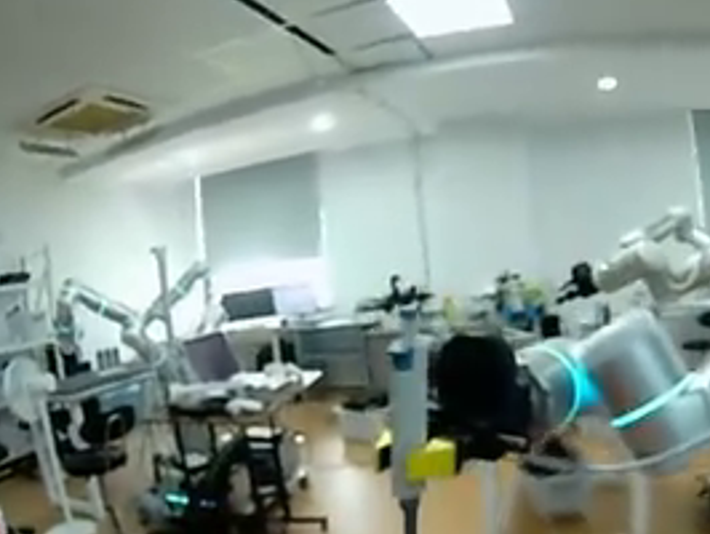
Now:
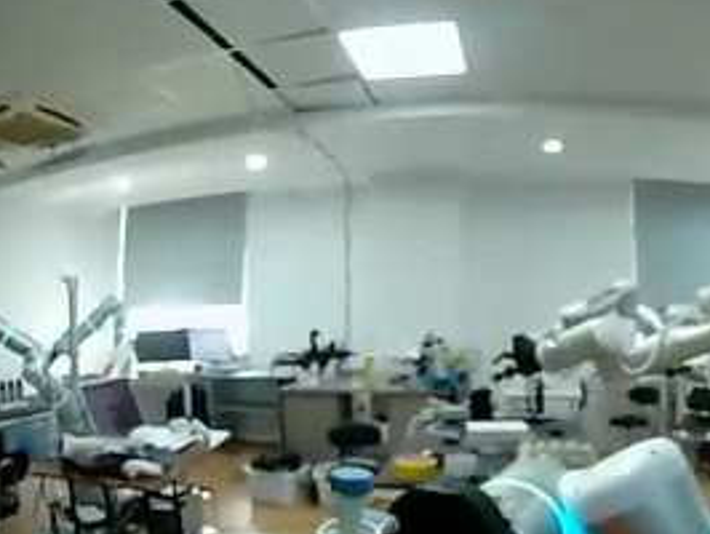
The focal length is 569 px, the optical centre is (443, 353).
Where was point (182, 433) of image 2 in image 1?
[277, 376]
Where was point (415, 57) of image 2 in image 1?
[462, 13]
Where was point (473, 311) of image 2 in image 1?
[547, 246]
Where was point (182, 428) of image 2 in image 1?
[277, 372]
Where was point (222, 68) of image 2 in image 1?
[279, 41]
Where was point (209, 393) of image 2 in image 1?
[297, 345]
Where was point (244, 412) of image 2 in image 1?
[331, 360]
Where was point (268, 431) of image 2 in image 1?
[356, 375]
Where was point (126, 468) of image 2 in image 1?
[230, 407]
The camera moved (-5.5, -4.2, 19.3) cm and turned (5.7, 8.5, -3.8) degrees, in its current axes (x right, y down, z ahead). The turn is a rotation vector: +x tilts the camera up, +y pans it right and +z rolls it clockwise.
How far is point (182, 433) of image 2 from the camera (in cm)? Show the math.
Same point in image 1: (277, 376)
Lens distortion: too large to triangulate
Estimated depth ≈ 201.6 cm
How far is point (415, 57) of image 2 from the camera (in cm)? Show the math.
Same point in image 1: (462, 13)
Lens distortion: too large to triangulate
Estimated depth ≈ 271.0 cm
